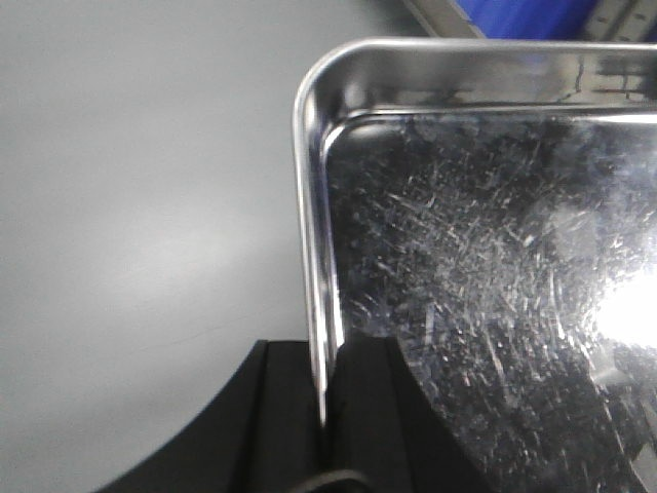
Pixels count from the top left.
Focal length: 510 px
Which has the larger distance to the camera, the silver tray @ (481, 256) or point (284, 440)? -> the silver tray @ (481, 256)
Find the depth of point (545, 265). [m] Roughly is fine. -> 0.16 m
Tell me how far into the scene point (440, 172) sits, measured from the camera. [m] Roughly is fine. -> 0.16 m
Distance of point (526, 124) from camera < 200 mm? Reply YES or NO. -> YES
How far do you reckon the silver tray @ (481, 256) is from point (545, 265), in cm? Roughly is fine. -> 2 cm
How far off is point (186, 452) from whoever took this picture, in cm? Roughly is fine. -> 7 cm
